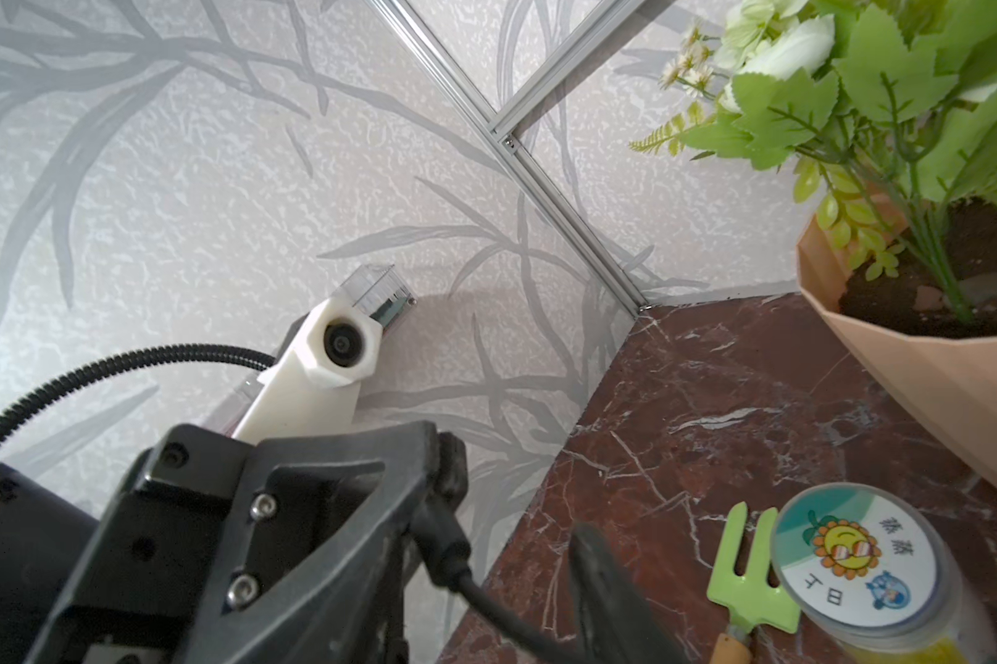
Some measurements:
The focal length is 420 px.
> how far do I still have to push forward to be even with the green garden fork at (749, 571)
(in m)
0.157 m.
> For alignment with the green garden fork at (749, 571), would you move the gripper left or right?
Right.
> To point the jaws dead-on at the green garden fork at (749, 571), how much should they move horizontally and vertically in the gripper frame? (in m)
Right: 0.224 m, down: 0.255 m.
